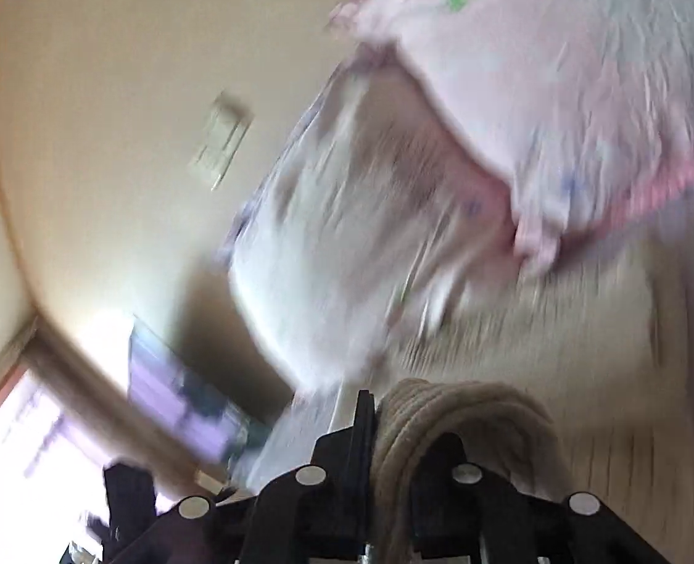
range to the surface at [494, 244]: 374 millimeters.
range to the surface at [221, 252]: 771 millimeters.
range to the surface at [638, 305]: 205 millimeters.
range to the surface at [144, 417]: 2031 millimeters.
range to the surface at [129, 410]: 2016 millimeters.
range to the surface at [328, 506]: 70 millimeters.
